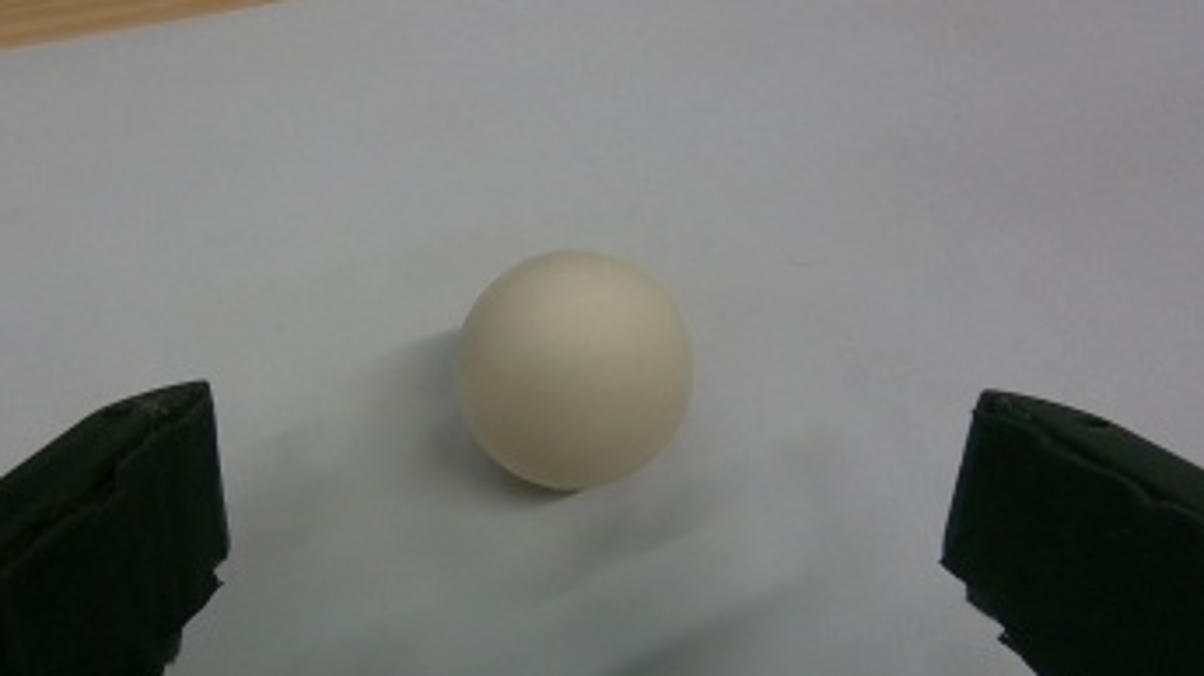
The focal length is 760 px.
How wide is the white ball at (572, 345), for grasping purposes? 3.7 cm
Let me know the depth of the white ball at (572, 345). 11.4 cm
